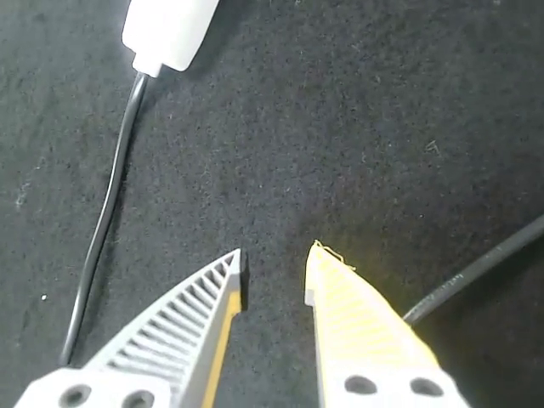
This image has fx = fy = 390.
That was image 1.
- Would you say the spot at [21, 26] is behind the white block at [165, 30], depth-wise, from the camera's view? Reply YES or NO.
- YES
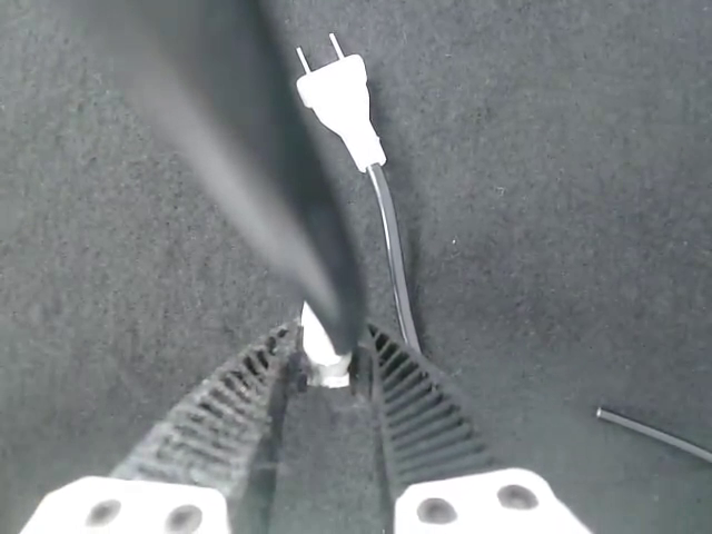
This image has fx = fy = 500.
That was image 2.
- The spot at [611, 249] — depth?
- Roughly 6.7 inches from the viewpoint.
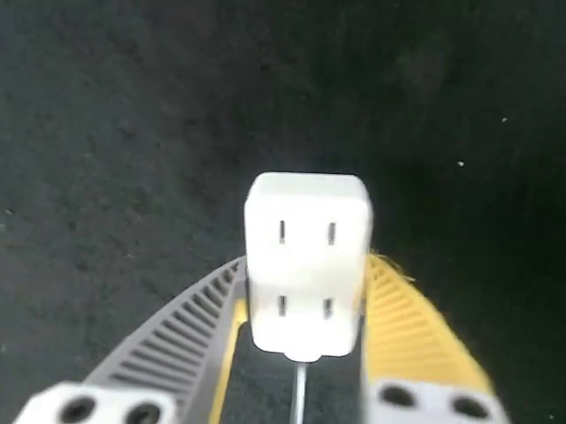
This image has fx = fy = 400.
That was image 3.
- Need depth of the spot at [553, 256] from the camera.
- The camera is 5.0 inches from the spot at [553, 256].
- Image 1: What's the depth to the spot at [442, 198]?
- The camera is 5.4 inches from the spot at [442, 198].
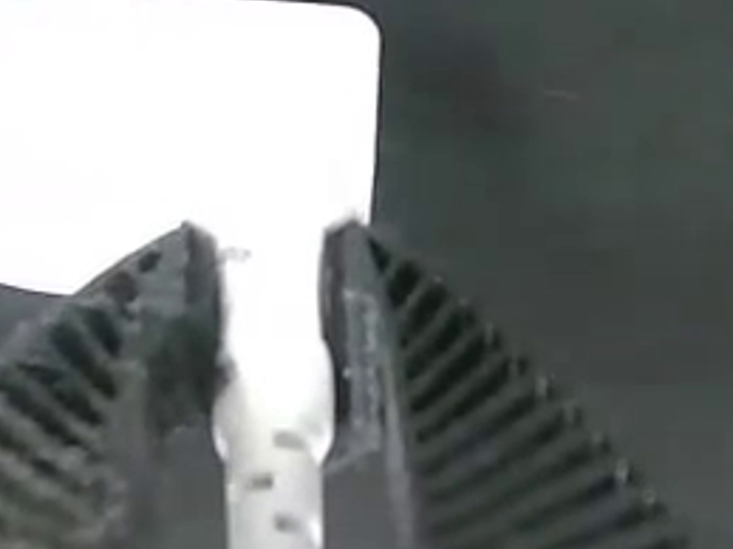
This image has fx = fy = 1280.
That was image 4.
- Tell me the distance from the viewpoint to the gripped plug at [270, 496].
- About 4.8 inches.
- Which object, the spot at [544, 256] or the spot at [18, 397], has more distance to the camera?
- The spot at [544, 256] is the more distant one.
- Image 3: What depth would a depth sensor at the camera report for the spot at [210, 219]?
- 5.7 inches or so.
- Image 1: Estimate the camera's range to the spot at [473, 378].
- Close to 4.9 inches.
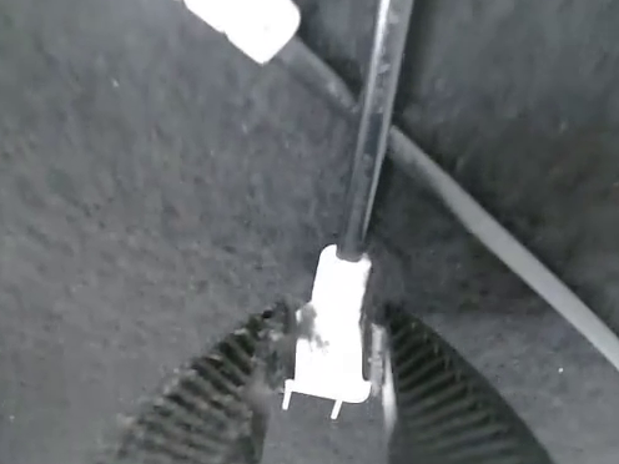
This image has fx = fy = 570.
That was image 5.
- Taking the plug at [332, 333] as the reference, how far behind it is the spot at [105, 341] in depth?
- That's about 0.8 inches.
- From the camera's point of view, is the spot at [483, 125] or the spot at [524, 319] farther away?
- Probably the spot at [524, 319].
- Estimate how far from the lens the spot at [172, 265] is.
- Depth: 4.8 inches.
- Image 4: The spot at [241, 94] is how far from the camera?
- 5.1 inches or so.
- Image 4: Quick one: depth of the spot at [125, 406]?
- About 4.1 inches.
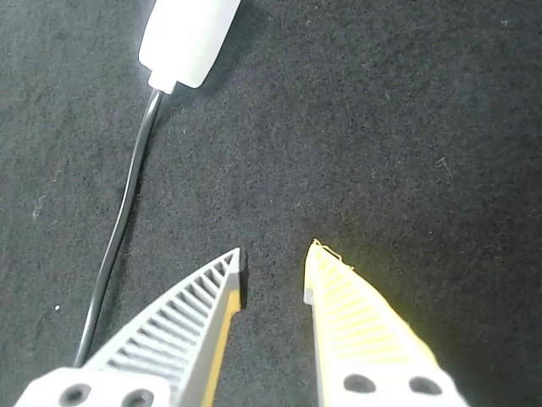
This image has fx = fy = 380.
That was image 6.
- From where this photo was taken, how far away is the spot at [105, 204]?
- Depth: 7.6 inches.
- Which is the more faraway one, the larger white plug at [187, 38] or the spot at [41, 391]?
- My answer is the larger white plug at [187, 38].
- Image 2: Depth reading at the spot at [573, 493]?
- It's roughly 6.7 inches from the lens.
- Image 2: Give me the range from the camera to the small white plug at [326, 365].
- Estimated at 4.4 inches.
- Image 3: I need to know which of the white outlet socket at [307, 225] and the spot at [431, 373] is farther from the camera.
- I'd go with the white outlet socket at [307, 225].
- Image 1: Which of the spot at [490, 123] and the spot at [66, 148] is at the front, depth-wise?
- Going with the spot at [490, 123].
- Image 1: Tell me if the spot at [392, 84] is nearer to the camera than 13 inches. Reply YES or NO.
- YES
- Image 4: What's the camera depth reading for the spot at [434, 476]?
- About 3.9 inches from the camera.
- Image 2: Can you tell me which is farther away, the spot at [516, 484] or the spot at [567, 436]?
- The spot at [567, 436] is more distant.
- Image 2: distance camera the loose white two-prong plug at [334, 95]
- Close to 7.0 inches.
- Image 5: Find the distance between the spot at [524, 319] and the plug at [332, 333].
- Around 1.7 inches, point to point.
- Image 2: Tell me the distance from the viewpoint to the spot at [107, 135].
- I'd say 7.3 inches.
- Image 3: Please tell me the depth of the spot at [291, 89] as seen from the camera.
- Its depth is about 5.2 inches.
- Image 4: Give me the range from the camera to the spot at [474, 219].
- I'd say 6.5 inches.
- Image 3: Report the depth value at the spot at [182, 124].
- Approximately 5.6 inches.
